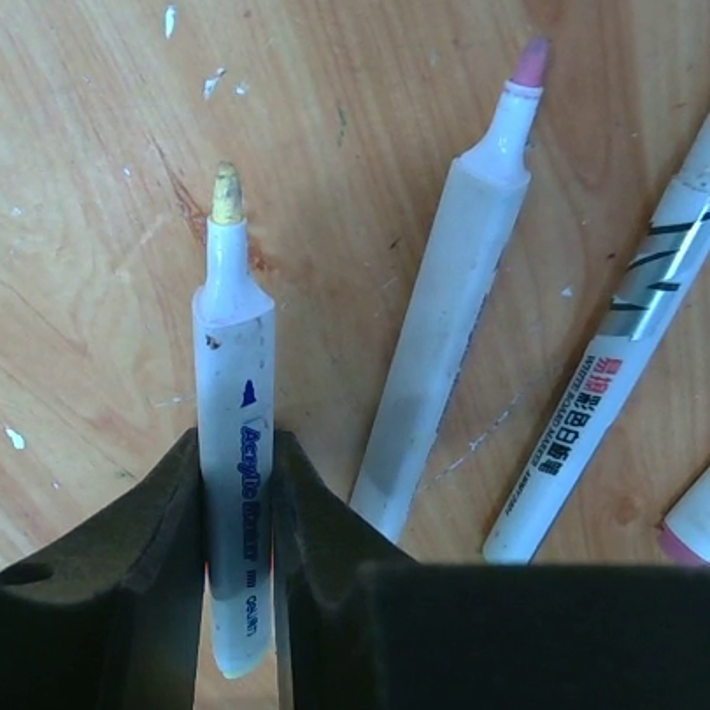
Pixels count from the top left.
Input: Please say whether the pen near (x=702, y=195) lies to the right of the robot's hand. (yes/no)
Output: yes
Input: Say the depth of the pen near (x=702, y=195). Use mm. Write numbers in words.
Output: one hundred four millimetres
